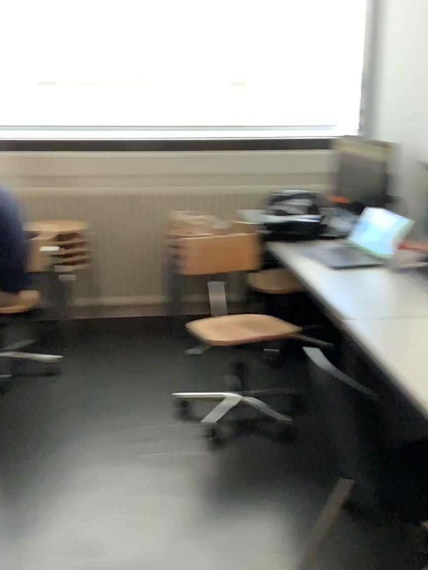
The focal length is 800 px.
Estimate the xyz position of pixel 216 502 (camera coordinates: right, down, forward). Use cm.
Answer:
(1, 82, 298)

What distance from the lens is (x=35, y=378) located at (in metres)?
4.06

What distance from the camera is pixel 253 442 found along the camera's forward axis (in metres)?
3.46

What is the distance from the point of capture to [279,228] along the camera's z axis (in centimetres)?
441

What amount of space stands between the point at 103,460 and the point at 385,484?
1.16 meters

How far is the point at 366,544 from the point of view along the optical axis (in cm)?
269

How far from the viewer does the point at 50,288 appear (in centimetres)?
451

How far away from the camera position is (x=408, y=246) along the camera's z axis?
12.2 feet

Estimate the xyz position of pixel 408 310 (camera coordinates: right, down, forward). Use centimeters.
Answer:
(72, 10, 294)

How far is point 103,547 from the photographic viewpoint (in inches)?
106

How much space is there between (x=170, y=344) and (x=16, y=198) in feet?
3.95

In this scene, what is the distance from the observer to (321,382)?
4.03m

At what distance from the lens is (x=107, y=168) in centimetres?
491

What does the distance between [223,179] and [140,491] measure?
2.50 metres

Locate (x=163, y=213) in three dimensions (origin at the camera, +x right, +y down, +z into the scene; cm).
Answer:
(-31, -44, 503)
